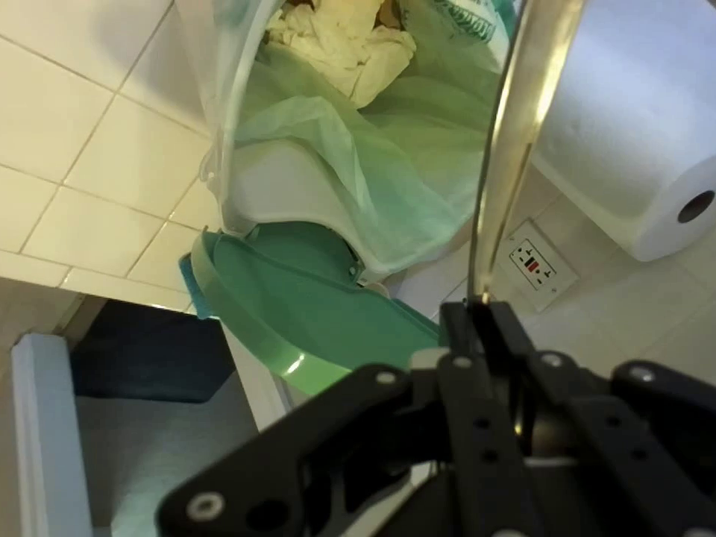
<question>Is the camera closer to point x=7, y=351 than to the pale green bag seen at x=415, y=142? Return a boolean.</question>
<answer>False</answer>
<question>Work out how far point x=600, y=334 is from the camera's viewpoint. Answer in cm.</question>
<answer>That's 69.2 centimeters.</answer>
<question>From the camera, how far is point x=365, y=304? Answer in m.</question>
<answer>Somewhere near 0.424 meters.</answer>
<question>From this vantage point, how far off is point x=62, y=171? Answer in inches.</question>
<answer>Somewhere near 21.3 inches.</answer>
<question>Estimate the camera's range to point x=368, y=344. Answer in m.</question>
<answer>0.355 meters, roughly.</answer>
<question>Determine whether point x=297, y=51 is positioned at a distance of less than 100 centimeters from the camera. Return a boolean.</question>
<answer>True</answer>
